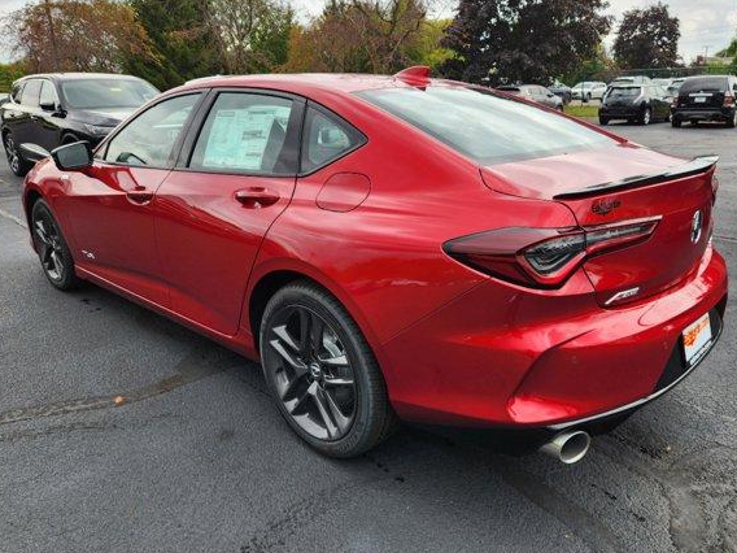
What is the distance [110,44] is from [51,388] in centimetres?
3314

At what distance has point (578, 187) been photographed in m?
2.01

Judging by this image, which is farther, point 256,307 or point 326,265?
point 256,307

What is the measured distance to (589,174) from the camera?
2.16 m

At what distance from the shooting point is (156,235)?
10.6 ft

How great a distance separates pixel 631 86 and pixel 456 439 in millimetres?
21452

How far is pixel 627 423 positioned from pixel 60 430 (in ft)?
8.32

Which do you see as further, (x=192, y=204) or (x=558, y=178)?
(x=192, y=204)

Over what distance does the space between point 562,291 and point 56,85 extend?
34.0ft

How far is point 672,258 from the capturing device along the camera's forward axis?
218cm

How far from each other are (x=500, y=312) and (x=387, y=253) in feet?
1.44

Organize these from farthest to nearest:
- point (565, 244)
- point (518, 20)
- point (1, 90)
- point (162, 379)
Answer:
point (1, 90) > point (518, 20) > point (162, 379) > point (565, 244)

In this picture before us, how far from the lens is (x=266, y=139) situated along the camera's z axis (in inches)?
109

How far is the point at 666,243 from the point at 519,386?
0.75m

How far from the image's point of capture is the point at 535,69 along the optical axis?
107ft

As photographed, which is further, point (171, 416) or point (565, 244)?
point (171, 416)

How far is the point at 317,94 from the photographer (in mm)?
2638

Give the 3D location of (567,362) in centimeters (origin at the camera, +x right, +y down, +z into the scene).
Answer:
(60, 26, 189)

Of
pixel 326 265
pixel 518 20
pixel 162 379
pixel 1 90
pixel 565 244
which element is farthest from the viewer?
pixel 1 90

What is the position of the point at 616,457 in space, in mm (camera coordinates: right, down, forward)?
(1008, 734, 2535)

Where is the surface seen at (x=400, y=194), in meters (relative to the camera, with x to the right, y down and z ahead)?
(0.11, -0.29, 2.19)

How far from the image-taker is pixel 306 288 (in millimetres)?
2433

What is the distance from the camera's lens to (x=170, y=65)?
40275 millimetres
